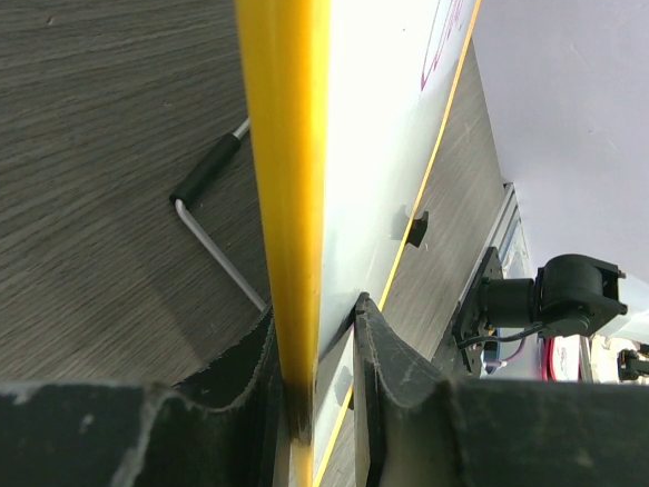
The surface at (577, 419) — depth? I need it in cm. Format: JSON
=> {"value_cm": 3.2}
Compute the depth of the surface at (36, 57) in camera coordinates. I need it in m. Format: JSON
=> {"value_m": 0.165}
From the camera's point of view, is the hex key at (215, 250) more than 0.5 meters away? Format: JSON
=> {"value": false}
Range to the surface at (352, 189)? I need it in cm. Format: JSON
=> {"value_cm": 9.0}
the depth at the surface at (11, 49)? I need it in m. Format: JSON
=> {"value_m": 0.158}
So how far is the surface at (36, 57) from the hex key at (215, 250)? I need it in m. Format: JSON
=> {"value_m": 0.108}
